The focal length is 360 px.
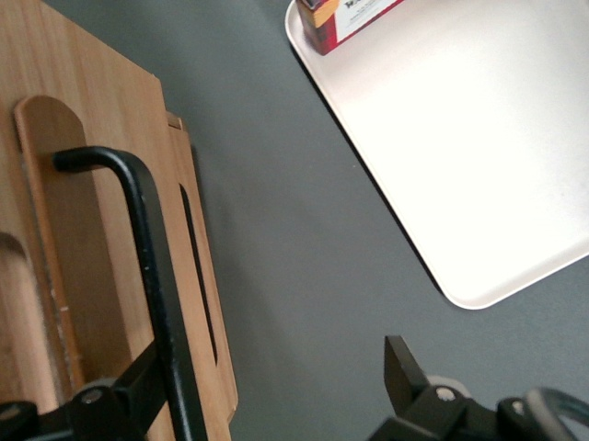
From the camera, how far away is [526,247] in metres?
0.368

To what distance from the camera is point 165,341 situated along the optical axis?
0.405 feet

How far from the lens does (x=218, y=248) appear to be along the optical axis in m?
0.412

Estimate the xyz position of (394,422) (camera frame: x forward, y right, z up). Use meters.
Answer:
(0.079, 0.021, -0.045)

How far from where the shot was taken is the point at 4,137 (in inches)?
4.92

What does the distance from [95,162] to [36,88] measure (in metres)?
0.045

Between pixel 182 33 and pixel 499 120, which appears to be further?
pixel 182 33

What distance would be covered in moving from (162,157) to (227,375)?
26.1 centimetres

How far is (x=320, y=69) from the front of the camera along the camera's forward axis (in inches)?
14.79

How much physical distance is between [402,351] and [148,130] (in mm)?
206

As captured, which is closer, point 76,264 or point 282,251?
point 76,264

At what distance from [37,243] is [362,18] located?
338mm

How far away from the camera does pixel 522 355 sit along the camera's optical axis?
1.248 ft

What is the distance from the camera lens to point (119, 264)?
6.58 inches

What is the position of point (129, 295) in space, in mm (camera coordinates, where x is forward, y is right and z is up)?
(171, -82, -36)

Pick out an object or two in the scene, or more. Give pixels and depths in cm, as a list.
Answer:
- handle [155, 263]: 12.5 cm

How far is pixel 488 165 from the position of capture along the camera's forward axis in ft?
1.197

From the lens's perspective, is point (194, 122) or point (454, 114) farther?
point (194, 122)
